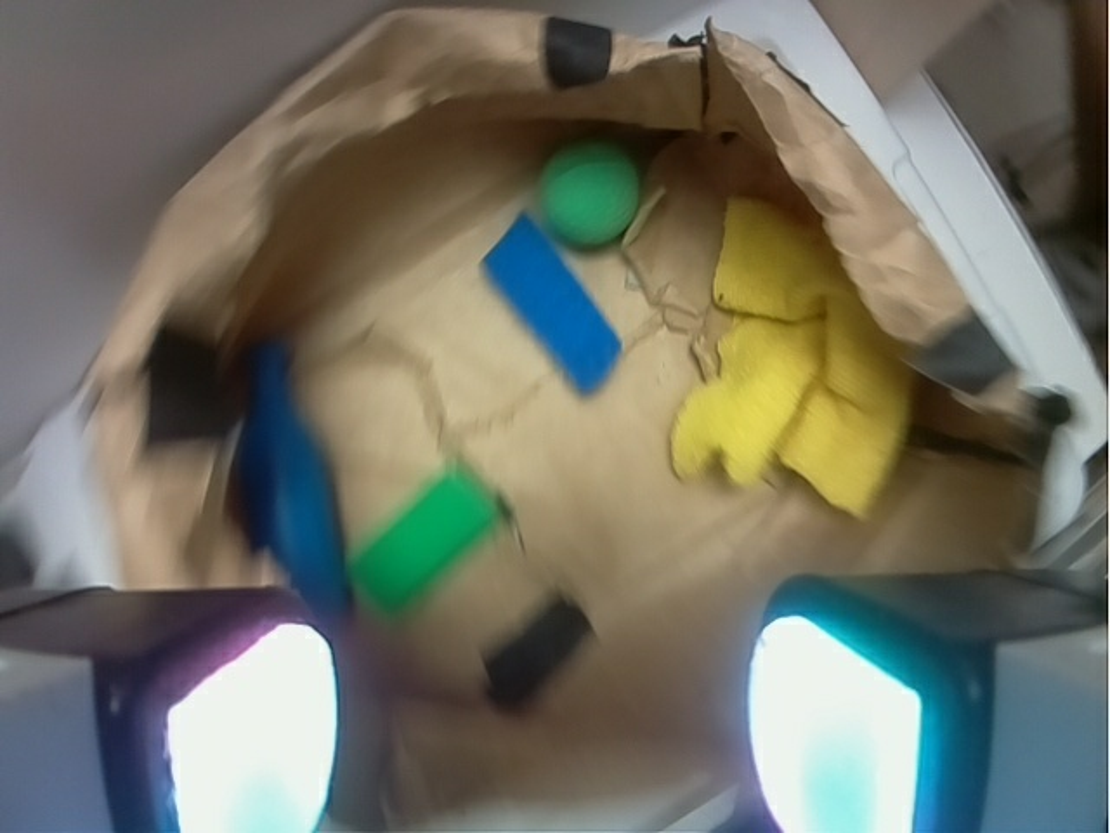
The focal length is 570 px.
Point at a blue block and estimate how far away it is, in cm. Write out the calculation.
Location: (550, 302)
Edge pixels: (503, 237), (608, 376)
Span in pixels = √((608 − 503)² + (376 − 237)²) = 174 px
Physical span ≈ 6.8 cm
Depth = focal length × physical span ÷ span in pixels = 570 × 6.8 ÷ 174 = 22.3 cm
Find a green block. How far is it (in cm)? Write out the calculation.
Location: (427, 540)
Edge pixels: (364, 599), (486, 486)
Span in pixels = √((486 − 364)² + (599 − 486)²) = 166 px
Physical span ≈ 6.7 cm
Depth = focal length × physical span ÷ span in pixels = 570 × 6.7 ÷ 166 = 23.0 cm
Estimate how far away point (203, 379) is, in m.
0.156
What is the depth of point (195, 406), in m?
0.151
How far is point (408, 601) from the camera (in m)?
0.231
